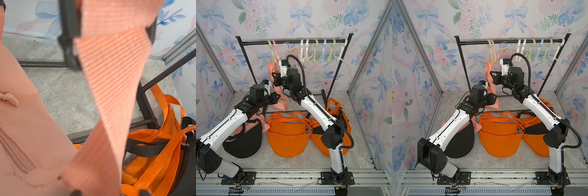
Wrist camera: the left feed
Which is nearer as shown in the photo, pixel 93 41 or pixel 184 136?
pixel 93 41

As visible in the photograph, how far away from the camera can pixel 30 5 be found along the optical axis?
1.413ft

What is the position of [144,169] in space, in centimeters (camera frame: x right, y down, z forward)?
(11.7, 16.6, 46.7)

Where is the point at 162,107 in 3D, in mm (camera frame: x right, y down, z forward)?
(180, 23, 512)

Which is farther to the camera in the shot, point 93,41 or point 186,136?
point 186,136

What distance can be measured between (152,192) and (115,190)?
40.0 cm

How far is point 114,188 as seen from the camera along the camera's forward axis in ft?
0.292

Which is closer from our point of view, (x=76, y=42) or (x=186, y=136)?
(x=76, y=42)

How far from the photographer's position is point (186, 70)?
0.754 metres

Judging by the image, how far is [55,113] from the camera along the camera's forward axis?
1.403 feet

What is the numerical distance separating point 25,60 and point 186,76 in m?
0.619

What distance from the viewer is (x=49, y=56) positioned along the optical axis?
488 millimetres

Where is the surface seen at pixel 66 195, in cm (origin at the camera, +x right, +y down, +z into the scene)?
(-1.5, 4.6, 10.0)

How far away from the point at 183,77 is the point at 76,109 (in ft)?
1.717

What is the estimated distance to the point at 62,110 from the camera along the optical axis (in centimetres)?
44.0

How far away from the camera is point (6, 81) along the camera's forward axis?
20.7 centimetres

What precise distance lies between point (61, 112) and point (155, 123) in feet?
0.921

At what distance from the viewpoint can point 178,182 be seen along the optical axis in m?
0.462

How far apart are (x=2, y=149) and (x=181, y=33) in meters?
0.717

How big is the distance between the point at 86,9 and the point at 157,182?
475mm

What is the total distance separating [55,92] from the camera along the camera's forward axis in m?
0.448
